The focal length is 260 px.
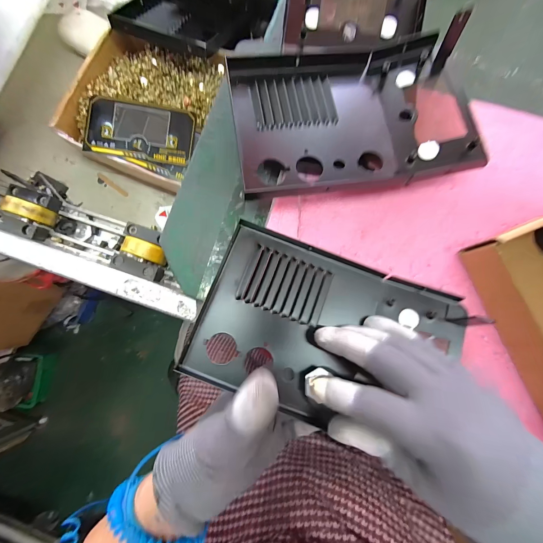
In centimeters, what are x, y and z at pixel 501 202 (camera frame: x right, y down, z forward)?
(20.6, -6.2, 23.3)

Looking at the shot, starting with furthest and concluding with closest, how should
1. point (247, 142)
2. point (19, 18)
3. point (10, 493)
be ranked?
point (10, 493), point (19, 18), point (247, 142)

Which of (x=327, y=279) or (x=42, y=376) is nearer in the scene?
(x=327, y=279)

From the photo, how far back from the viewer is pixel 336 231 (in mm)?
230

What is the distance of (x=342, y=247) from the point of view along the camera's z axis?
0.227 m

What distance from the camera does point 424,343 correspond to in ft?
0.597

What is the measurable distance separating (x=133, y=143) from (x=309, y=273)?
0.840ft

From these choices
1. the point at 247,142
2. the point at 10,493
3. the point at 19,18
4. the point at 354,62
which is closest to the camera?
the point at 247,142

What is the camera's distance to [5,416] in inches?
33.55

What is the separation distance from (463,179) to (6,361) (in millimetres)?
1251

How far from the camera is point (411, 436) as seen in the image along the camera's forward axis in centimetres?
13.3

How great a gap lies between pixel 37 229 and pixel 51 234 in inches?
0.50

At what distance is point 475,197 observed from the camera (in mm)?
235

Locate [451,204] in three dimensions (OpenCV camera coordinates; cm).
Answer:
(16.2, -6.0, 23.3)

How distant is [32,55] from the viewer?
35.1cm

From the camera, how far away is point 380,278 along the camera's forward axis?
0.218 metres

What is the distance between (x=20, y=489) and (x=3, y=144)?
1023 millimetres

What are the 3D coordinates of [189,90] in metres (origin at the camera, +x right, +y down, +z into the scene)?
(-0.104, -0.230, 0.330)

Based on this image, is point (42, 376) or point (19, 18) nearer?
point (19, 18)

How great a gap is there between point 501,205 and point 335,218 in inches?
5.89

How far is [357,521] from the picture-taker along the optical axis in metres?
0.266

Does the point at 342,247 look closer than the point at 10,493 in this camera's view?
Yes

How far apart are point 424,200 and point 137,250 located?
0.283 metres
